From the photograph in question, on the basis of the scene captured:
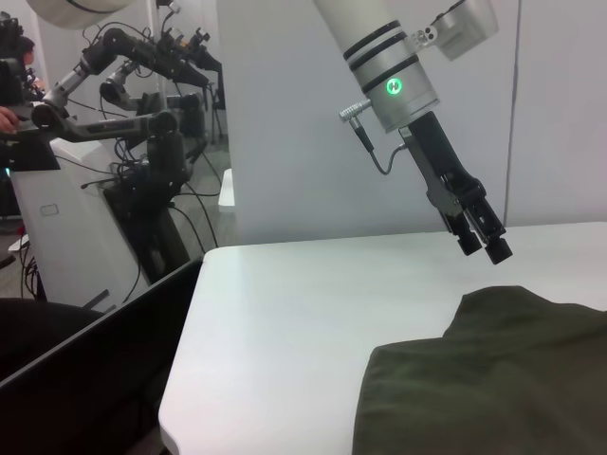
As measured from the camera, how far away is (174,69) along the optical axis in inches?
62.60

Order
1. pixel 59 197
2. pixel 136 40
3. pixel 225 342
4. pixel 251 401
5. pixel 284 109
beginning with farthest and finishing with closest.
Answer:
pixel 59 197 > pixel 136 40 > pixel 284 109 > pixel 225 342 > pixel 251 401

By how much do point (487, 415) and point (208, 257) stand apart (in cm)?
46.0

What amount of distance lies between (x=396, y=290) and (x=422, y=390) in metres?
0.195

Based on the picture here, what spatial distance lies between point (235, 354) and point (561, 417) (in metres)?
0.280

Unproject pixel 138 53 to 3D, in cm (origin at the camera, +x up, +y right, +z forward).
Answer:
(45.9, -44.2, 150.7)

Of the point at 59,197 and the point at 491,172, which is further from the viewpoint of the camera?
the point at 59,197

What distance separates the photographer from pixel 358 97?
78.3 centimetres

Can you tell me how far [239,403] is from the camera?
0.468 meters

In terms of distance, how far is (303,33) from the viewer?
75.4 cm

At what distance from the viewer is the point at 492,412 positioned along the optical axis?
43.2cm

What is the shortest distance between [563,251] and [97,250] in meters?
1.502

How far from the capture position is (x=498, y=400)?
1.463 ft

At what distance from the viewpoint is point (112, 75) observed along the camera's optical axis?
2.009 meters

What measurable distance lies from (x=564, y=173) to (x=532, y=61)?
0.171m

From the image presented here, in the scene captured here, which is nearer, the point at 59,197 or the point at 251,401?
the point at 251,401

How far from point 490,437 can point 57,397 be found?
417 millimetres

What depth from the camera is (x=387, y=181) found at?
82.7 centimetres

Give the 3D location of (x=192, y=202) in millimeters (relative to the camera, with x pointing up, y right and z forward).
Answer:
(96, -409, 2011)

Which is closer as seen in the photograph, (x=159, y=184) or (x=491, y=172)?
(x=491, y=172)

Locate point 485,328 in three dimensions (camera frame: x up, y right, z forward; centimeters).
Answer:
(-9.5, 16.9, 55.4)

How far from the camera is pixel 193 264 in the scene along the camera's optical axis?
0.763m

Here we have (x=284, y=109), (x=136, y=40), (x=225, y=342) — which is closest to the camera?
(x=225, y=342)
